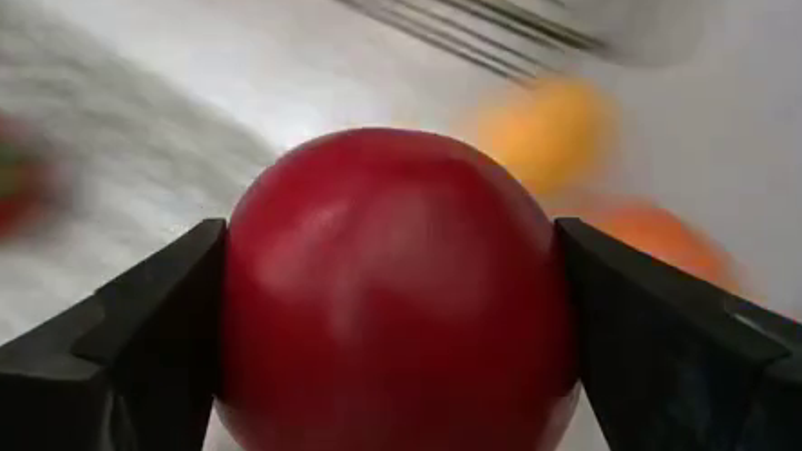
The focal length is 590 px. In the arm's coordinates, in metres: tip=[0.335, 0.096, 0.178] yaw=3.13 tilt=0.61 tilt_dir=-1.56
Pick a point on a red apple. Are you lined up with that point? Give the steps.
Red apple: at (391, 297)
Where the gripper would land if lowered straight down: (393, 251)
Offset right in the image ~ -0.002 m
Offset up in the image ~ -0.009 m
Image right, in the arm's axes = (cos(yaw), sin(yaw)) = (cos(3.13), sin(3.13)) = (-1.000, 0.012)
Image up, in the arm's axes = (-sin(yaw), cos(yaw)) = (-0.012, -1.000)
Move = offset right * image right + offset up * image up = -0.002 * (-1.000, 0.012) + (-0.009) * (-0.012, -1.000) = (0.002, 0.009) m
Target = tip + move = (0.335, 0.096) + (0.002, 0.009) = (0.337, 0.105) m
Length of the move = sqrt(0.002**2 + 0.009**2) = 0.009 m
Lined up (within 0.02 m)? 0.009 < 0.02, so yes
